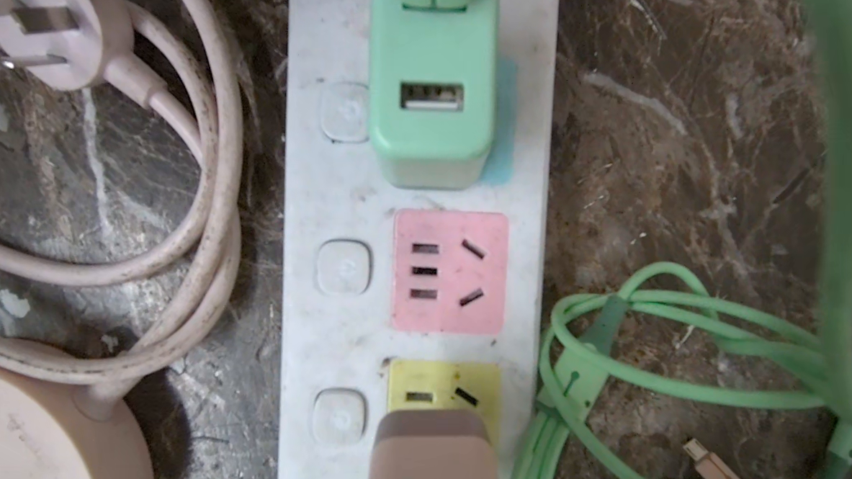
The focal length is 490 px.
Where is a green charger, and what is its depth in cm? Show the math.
Location: (430, 66)
Endpoints: (370, 13), (498, 17)
Span in pixels = sqrt((498 - 370)**2 + (17 - 13)**2) = 128 px
Physical span ~ 2.5 cm
Distance = focal length * physical span / span in pixels = 490 * 2.5 / 128 = 9.6 cm
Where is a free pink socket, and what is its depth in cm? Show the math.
Location: (449, 269)
Endpoints: (447, 333), (451, 211)
Span in pixels = sqrt((451 - 447)**2 + (333 - 211)**2) = 122 px
Physical span ~ 3.4 cm
Distance = focal length * physical span / span in pixels = 490 * 3.4 / 122 = 13.7 cm
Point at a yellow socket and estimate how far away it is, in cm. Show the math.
Location: (444, 385)
Endpoints: (387, 399), (500, 405)
Span in pixels = sqrt((500 - 387)**2 + (405 - 399)**2) = 113 px
Physical span ~ 3.4 cm
Distance = focal length * physical span / span in pixels = 490 * 3.4 / 113 = 14.7 cm
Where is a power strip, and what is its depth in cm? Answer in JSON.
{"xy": [302, 329], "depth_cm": 14.3}
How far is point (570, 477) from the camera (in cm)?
18.0
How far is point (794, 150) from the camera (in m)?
0.174
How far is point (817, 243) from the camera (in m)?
0.176
